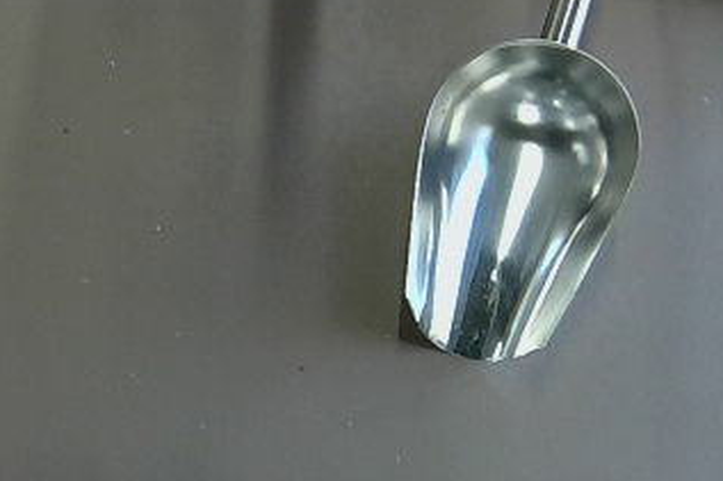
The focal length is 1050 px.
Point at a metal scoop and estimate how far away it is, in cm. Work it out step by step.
Pixel: (525, 197)
Edges: (444, 82), (639, 147)
Apparent span = sqrt((639 - 444)^2 + (147 - 82)^2) = 206 px
Actual span ≈ 9.3 cm
Depth = focal length * actual span / apparent span = 1050 * 9.3 / 206 = 47.4 cm
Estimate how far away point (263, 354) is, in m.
0.497
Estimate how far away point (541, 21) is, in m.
0.548
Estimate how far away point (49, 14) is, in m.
0.556
